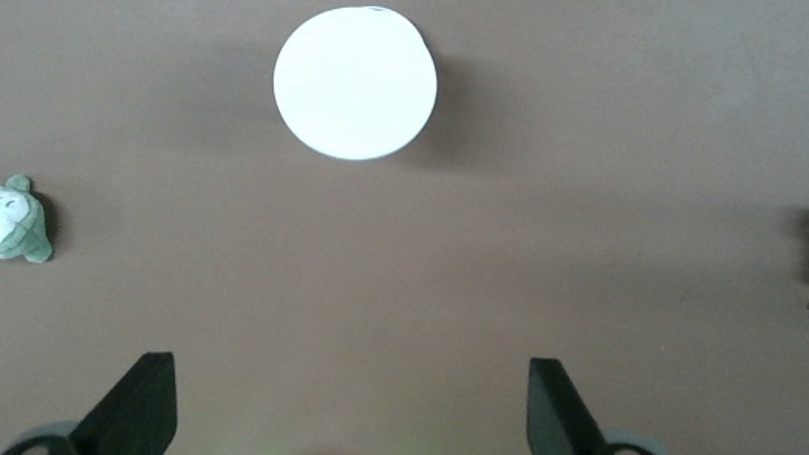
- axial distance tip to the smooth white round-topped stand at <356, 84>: 266mm
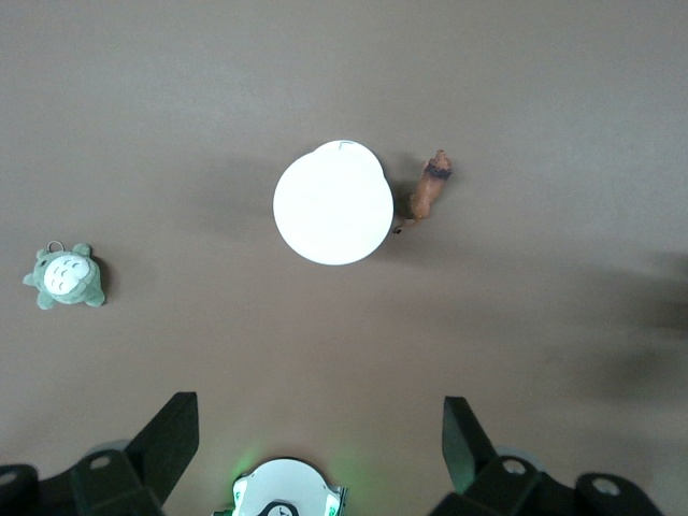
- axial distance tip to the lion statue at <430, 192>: 409mm
